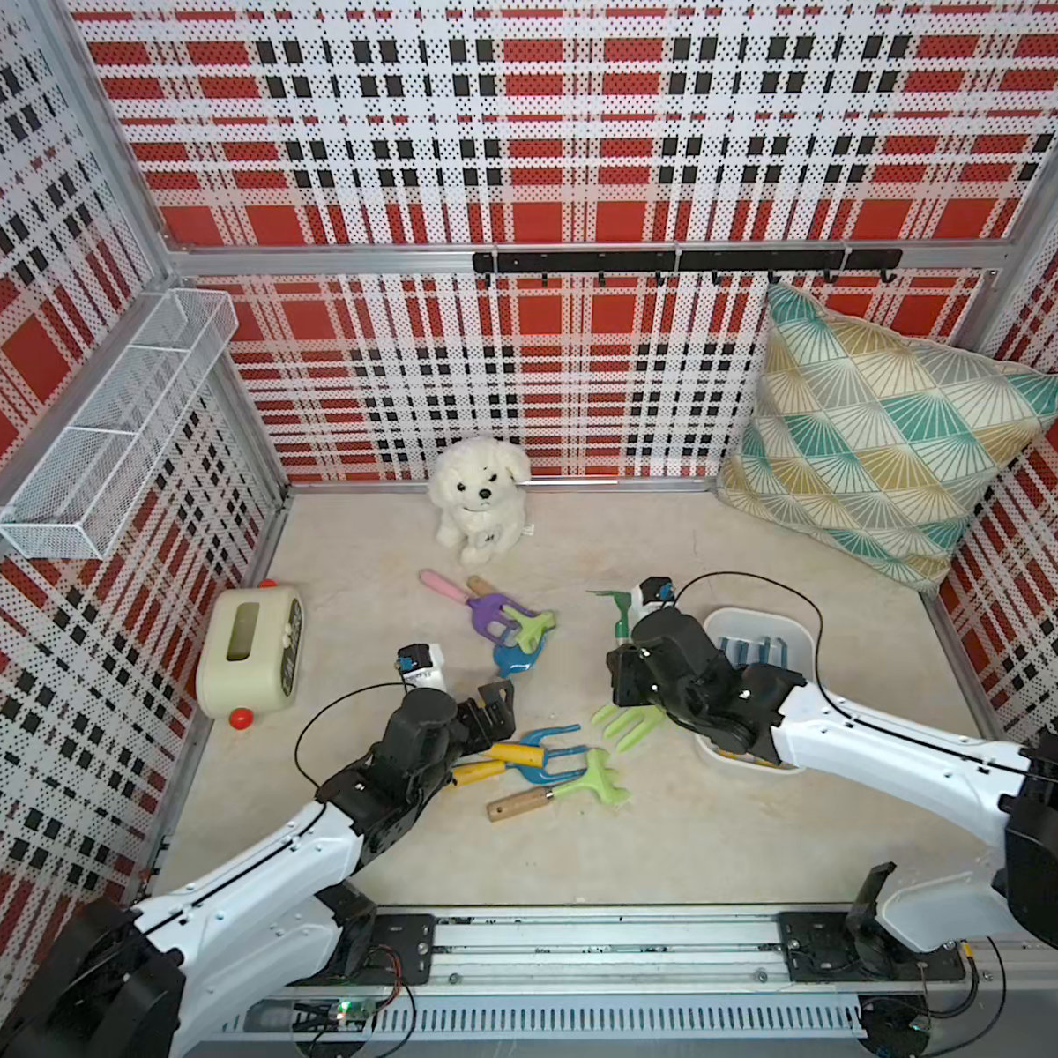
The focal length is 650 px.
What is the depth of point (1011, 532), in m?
0.953
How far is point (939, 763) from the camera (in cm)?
47.4
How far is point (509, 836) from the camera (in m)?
0.834
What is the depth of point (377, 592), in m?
1.093
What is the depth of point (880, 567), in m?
1.066
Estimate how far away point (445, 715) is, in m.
0.655
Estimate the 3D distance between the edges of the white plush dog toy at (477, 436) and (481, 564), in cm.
22.4
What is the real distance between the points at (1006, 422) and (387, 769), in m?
0.874
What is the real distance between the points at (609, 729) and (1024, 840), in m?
0.563
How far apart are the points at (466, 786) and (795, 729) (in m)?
0.493
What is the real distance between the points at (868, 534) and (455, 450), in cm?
66.0
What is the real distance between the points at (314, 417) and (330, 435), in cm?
4.5
